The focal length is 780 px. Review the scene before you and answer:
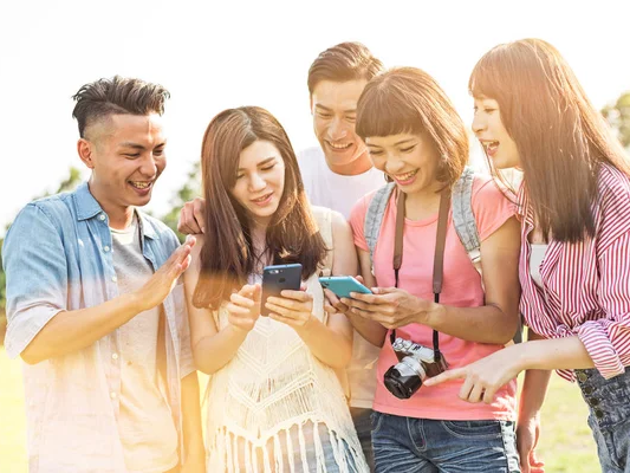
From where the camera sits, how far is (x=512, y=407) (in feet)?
11.8

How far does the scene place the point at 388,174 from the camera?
384cm

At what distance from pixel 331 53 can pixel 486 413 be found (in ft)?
7.46

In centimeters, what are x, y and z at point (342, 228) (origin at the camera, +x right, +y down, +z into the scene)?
(14, -4, 399)

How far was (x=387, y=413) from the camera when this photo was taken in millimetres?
3645

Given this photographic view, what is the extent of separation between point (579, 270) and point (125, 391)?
2104 millimetres

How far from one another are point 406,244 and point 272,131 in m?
0.90

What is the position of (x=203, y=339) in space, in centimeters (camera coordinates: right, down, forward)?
(-53, 50, 375)

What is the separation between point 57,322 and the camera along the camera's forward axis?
3.38m

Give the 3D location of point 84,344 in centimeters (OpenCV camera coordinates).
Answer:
(-101, 48, 343)

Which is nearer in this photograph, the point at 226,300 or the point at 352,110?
the point at 226,300

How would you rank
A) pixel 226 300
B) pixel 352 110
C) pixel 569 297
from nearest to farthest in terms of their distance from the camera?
pixel 569 297 < pixel 226 300 < pixel 352 110

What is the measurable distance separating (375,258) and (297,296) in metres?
0.58

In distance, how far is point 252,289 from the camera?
3.43m

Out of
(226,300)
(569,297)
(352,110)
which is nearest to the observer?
(569,297)

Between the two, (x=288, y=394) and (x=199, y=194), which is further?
(x=199, y=194)

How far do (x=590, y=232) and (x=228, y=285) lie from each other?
66.3 inches

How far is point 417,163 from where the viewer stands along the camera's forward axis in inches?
142

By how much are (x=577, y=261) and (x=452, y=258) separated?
0.63m

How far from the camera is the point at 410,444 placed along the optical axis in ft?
11.7

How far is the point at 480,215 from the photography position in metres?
3.56

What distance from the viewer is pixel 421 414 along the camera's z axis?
3.52m

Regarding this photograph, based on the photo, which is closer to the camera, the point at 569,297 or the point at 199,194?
the point at 569,297
